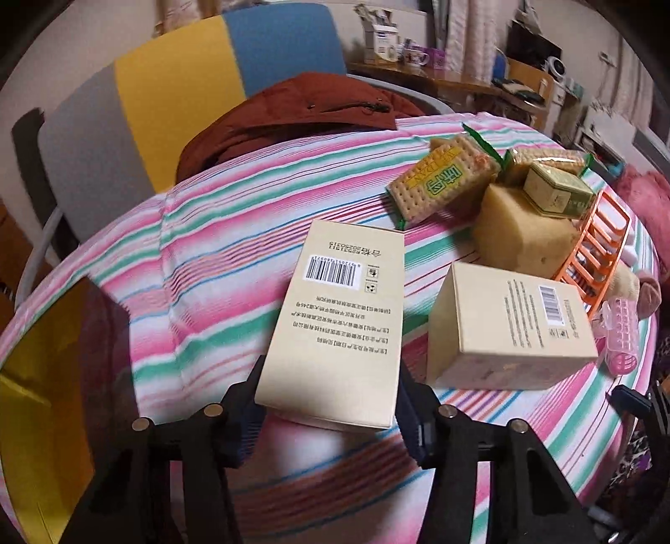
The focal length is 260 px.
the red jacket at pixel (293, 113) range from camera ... 31.4 cm
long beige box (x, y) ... (339, 318)
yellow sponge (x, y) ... (519, 234)
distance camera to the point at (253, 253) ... 19.8 cm
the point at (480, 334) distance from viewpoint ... 9.4 cm
